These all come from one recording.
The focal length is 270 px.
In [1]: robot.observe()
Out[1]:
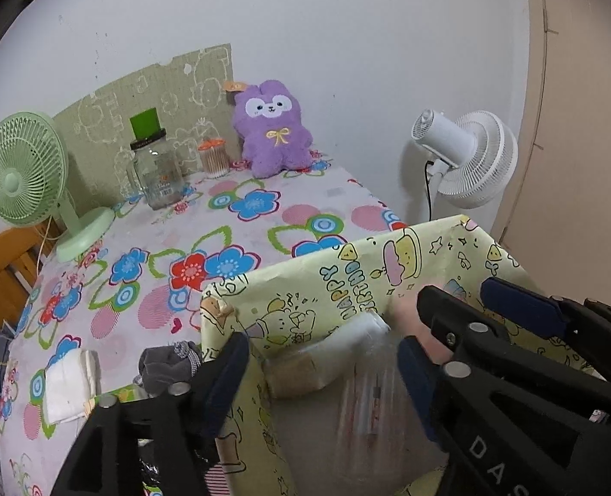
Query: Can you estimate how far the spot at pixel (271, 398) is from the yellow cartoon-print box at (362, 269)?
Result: Around 4.5 in, point to point.
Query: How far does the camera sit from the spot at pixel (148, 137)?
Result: About 14.7 in.
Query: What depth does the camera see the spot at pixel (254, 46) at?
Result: Somewhere near 17.3 in.
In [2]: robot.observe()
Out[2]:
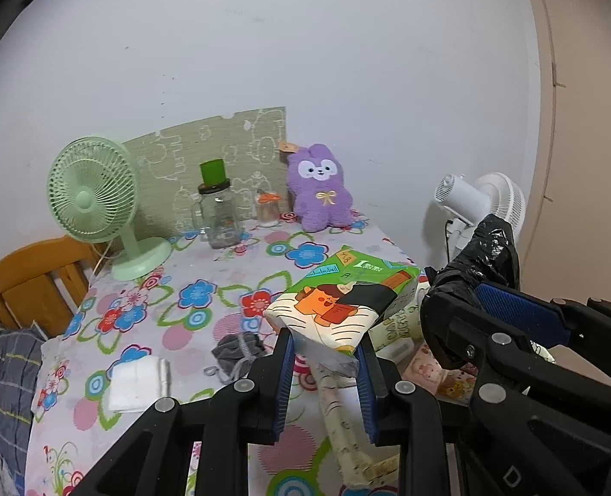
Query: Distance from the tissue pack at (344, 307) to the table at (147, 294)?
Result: About 18.4 in, straight-line.
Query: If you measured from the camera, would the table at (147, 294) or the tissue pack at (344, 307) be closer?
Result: The tissue pack is nearer the lens.
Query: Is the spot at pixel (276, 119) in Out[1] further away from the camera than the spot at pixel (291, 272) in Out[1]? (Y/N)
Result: Y
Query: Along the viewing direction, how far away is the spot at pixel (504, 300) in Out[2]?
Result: Close to 3.8 in.
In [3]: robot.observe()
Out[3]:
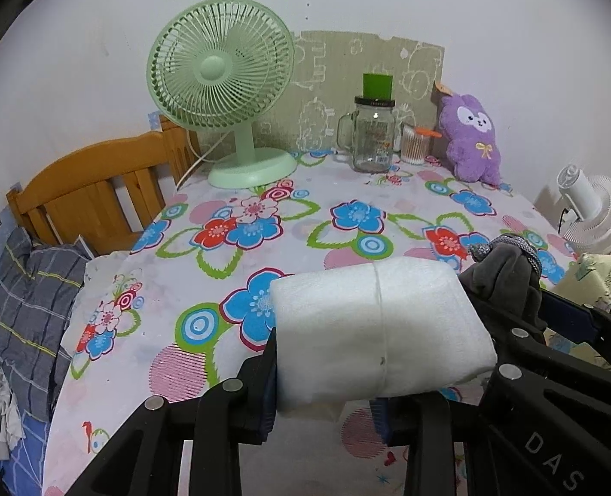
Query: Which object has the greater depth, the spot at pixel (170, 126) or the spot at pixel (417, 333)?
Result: The spot at pixel (170, 126) is farther.
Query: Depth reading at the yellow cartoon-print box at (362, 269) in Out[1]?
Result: Approximately 6.6 in.
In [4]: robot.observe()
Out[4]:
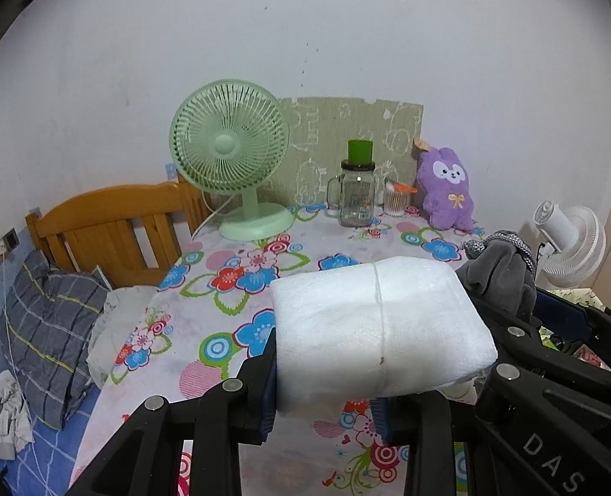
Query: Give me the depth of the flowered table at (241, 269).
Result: The camera is 18.0 in from the flowered table at (241, 269).
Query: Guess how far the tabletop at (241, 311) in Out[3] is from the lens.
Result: The depth is 9.2 in.
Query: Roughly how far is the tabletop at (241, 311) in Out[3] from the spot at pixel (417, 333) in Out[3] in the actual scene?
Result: Approximately 7.3 in.
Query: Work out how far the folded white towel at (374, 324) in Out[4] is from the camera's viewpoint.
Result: 3.3 in, roughly.
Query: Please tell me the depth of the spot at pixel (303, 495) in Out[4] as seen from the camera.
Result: Maybe 6.0 in.
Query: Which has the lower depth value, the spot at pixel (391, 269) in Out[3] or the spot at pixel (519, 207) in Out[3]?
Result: The spot at pixel (391, 269) in Out[3] is in front.
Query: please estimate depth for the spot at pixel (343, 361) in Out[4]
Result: Its depth is about 3.0 in.
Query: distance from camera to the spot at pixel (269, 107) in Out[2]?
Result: The camera is 22.8 in from the spot at pixel (269, 107) in Out[2].
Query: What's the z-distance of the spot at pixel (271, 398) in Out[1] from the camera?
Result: Maybe 6.7 in.
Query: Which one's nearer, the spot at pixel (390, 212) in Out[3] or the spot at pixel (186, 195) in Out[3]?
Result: Closer: the spot at pixel (390, 212) in Out[3]
